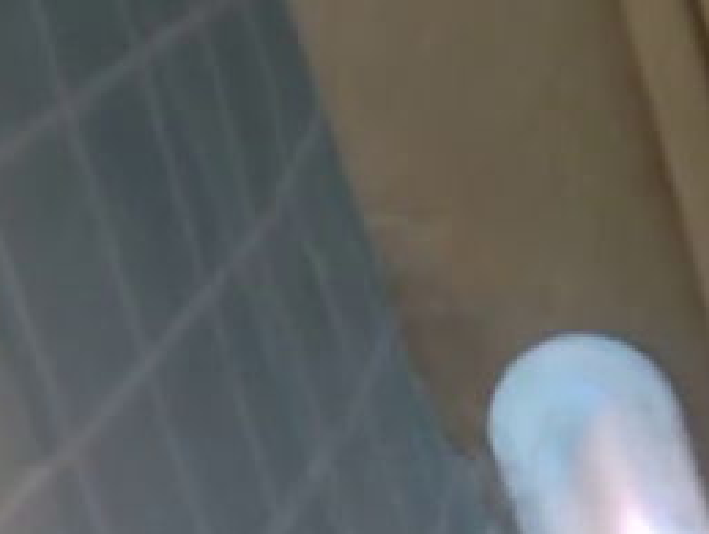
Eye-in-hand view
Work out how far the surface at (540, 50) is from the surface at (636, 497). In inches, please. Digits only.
1.3
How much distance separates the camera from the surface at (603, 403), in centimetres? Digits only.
12.0
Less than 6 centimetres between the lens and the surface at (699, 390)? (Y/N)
N.
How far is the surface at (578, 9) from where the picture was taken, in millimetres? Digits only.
114
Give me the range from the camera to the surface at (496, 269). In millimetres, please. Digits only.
123
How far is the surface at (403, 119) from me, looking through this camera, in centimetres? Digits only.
12.1
